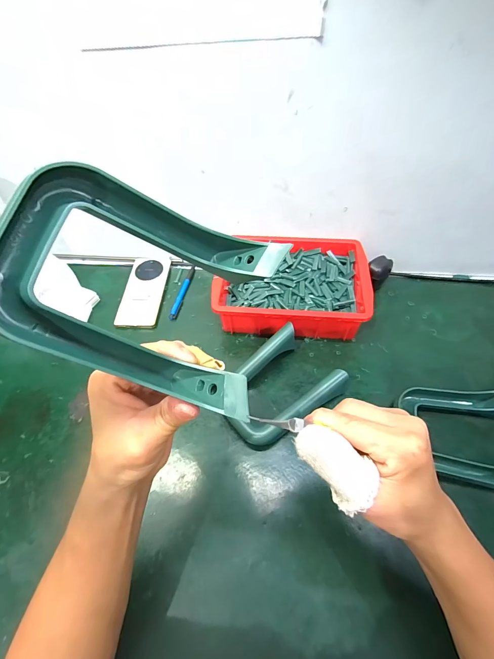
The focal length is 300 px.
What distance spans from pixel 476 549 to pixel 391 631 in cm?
16.5

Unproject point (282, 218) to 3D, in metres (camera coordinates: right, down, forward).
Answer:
(0.062, -0.193, 0.527)

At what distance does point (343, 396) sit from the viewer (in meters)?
0.457

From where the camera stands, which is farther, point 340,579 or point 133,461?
point 340,579

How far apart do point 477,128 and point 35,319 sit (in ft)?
1.772

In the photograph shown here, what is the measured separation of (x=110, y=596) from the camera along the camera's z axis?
0.243 m

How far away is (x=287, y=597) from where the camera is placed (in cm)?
32.4

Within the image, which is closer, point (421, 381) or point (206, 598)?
point (206, 598)

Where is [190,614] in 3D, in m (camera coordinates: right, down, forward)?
(-0.059, 0.297, 0.317)

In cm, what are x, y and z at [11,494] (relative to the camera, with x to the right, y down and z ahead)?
(-30.4, 21.3, 39.2)

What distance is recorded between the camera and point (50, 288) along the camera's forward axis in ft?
1.927

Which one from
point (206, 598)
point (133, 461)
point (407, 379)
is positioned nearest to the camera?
point (133, 461)

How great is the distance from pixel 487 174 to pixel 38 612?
686 millimetres

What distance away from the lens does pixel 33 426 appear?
441 mm

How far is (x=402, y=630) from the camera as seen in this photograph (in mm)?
303

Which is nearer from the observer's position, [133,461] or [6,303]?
[6,303]

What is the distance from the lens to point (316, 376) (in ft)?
1.541

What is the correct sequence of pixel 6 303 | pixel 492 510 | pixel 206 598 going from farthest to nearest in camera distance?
1. pixel 492 510
2. pixel 206 598
3. pixel 6 303

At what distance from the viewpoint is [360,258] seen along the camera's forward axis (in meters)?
0.513

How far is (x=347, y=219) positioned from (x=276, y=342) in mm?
248

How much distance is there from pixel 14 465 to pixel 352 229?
61.9 cm

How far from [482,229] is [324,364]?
0.334m

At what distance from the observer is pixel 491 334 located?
20.14 inches
